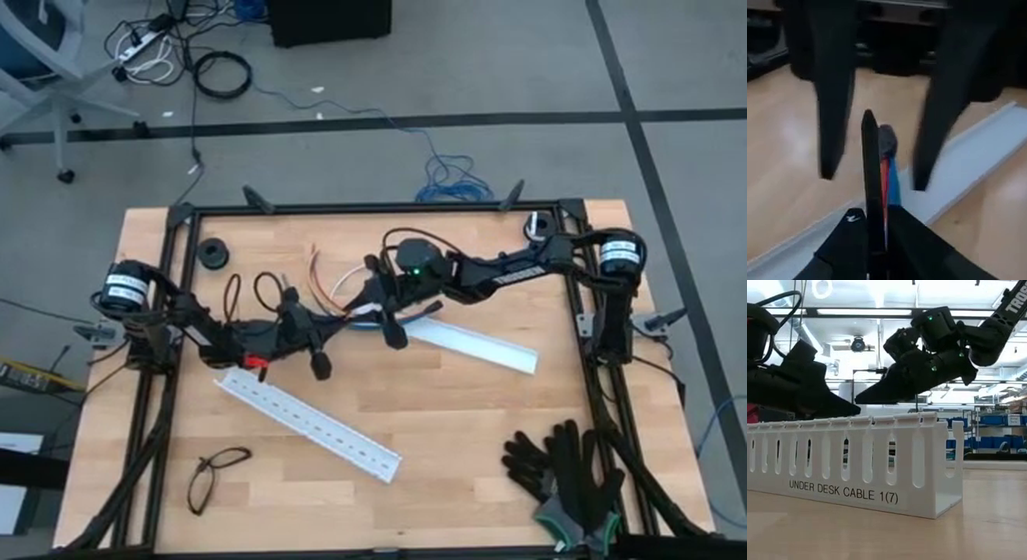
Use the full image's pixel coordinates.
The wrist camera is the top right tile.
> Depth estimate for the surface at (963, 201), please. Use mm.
285 mm
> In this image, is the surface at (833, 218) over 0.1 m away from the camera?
yes
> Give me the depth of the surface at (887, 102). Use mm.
471 mm
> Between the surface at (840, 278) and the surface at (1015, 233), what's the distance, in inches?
8.6 in
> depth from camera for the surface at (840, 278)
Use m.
0.061 m
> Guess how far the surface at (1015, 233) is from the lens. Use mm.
255 mm
